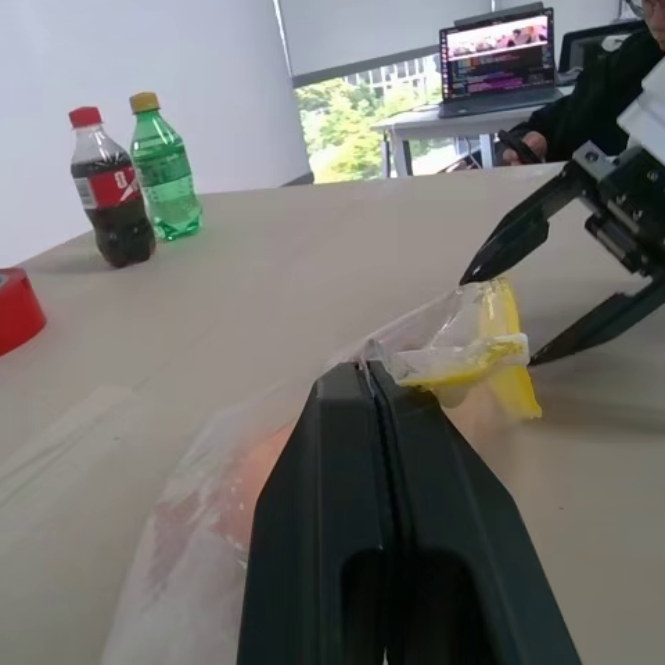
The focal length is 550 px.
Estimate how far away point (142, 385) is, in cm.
33.4
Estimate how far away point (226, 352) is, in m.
0.352
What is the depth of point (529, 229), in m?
0.256
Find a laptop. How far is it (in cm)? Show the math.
Position in the image: (498, 58)
Endpoints: (440, 70), (554, 55)
Size in pixels = √((554 - 440)² + (70 - 55)²) = 115 px
Physical size ≈ 28.4 cm
Depth = focal length × physical size / size in pixels = 550 × 28.4 / 115 = 135.8 cm
